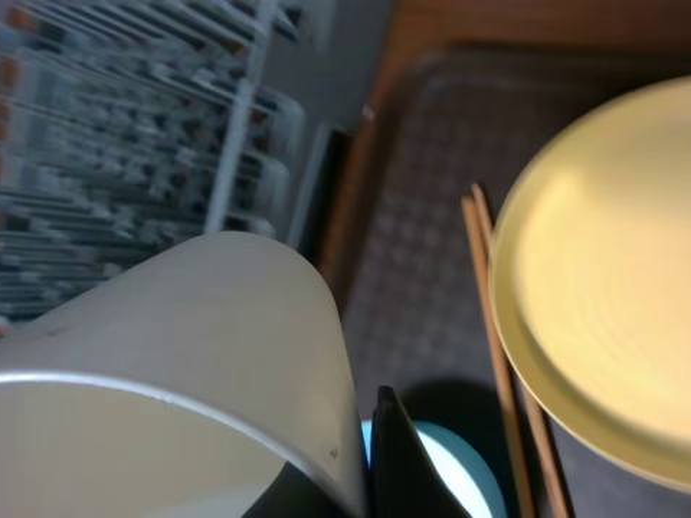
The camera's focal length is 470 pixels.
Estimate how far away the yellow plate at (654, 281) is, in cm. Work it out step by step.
Actual span ≈ 18.7 cm
Opposite edges: (655, 85), (655, 479)
Apparent span = 479 - 85 = 394 px
Distance = focal length * actual span / apparent span = 470 * 18.7 / 394 = 22.3 cm
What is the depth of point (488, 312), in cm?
28.1
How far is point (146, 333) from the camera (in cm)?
7.3
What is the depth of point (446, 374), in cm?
29.6
